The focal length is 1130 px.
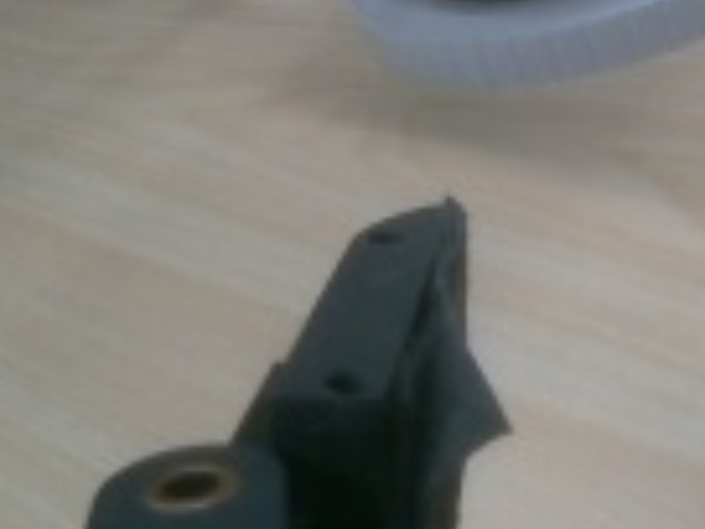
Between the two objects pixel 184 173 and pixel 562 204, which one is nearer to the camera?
pixel 562 204

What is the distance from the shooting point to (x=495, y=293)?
0.787 feet

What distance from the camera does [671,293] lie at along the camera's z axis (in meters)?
0.216

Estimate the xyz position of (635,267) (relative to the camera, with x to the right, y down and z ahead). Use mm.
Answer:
(58, 1, 227)

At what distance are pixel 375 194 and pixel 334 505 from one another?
21.5cm

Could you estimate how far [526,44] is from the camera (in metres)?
0.290

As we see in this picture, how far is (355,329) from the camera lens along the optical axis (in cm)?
8.3

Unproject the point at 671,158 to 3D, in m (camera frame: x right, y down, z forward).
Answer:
(0.072, -0.024, 0.247)

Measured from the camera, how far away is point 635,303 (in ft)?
0.719

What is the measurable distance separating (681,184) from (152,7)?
0.270m

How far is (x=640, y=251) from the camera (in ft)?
0.752

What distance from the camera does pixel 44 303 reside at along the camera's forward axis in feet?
1.042

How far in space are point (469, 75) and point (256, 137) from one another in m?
0.068

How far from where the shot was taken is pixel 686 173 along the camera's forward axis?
240mm

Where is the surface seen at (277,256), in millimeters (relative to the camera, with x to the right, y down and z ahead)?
(-17, -2, 286)

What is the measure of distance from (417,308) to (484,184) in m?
0.189

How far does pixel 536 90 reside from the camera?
11.49 inches

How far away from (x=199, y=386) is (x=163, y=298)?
40mm

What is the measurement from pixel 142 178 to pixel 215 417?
0.116 meters
